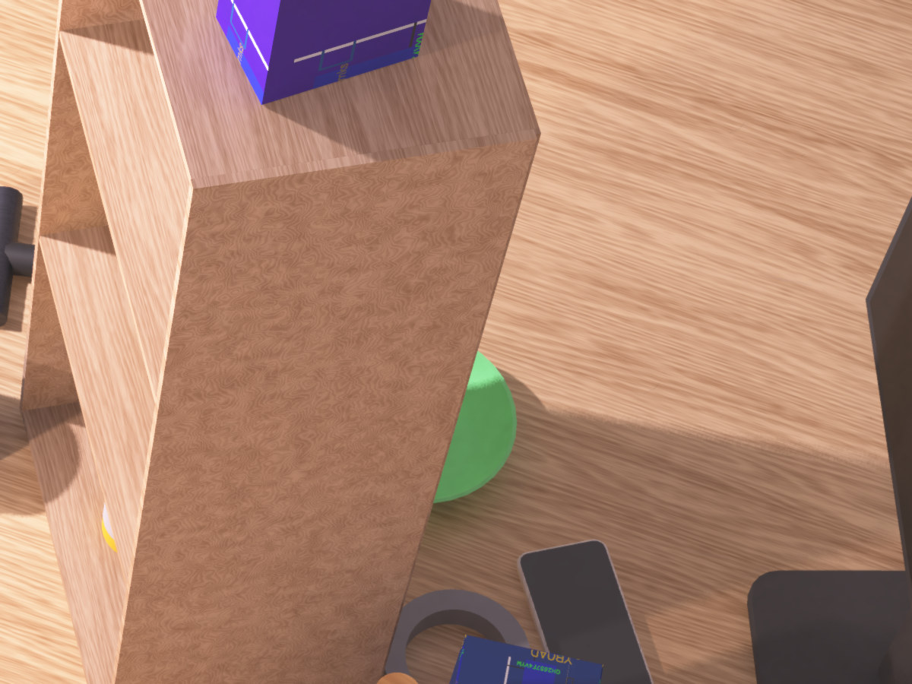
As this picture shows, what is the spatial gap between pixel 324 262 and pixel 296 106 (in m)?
0.111

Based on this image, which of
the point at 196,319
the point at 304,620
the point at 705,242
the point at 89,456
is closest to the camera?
the point at 196,319

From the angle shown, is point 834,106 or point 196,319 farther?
point 834,106

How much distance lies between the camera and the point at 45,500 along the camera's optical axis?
111.43 inches

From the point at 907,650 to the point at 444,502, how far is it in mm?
363

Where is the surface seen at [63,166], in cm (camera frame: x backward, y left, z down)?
(-259.2, 26.2, -11.7)

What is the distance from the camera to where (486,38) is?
219.7 cm

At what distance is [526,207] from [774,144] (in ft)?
0.710

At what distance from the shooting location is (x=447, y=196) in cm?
219.5

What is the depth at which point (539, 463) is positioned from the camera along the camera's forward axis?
2914mm

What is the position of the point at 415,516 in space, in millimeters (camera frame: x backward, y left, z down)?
(-2541, 27, 114)

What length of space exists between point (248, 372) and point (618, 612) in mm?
617

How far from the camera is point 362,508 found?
8.235ft

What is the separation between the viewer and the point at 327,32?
211.6 centimetres

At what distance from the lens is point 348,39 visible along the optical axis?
213.3 cm

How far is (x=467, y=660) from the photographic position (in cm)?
262.5

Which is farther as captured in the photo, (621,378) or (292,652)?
(621,378)

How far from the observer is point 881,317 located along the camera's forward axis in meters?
2.818

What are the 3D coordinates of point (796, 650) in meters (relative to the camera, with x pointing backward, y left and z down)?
(-2.853, -0.251, 0.227)

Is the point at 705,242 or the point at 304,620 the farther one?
the point at 705,242

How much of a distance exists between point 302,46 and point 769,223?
998mm

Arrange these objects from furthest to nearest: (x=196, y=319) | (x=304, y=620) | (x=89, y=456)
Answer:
(x=89, y=456), (x=304, y=620), (x=196, y=319)

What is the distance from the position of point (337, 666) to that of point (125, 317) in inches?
11.52
